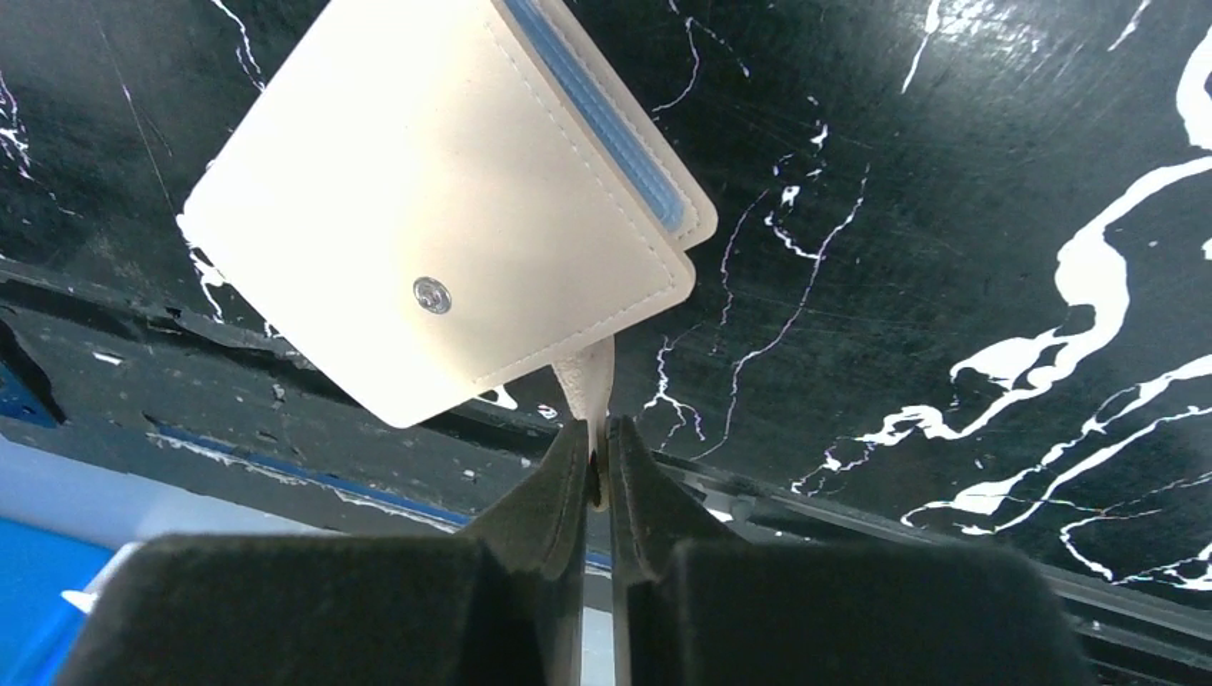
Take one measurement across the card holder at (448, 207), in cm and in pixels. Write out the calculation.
Real size ≈ 7.4 cm
Opposite edges: (299, 44), (591, 344)
Apparent size = sqrt((591 - 299)^2 + (344 - 44)^2) = 419 px
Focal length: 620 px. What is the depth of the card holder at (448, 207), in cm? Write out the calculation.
Distance = focal length * real size / apparent size = 620 * 7.4 / 419 = 10.9 cm
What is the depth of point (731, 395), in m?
0.18
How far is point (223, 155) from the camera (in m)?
0.12
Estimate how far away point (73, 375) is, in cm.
25.7
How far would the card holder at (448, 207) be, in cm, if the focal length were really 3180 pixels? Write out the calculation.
Distance = focal length * real size / apparent size = 3180 * 7.4 / 419 = 56.2 cm
